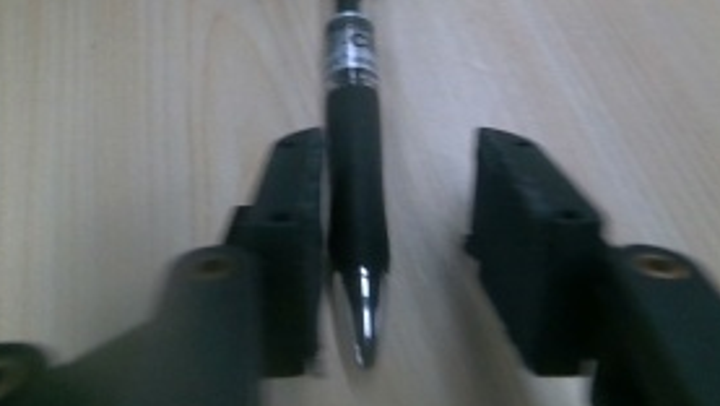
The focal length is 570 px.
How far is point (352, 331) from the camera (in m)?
0.10
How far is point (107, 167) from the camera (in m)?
0.13
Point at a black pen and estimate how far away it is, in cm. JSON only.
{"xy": [357, 232], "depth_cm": 10.2}
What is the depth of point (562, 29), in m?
0.14
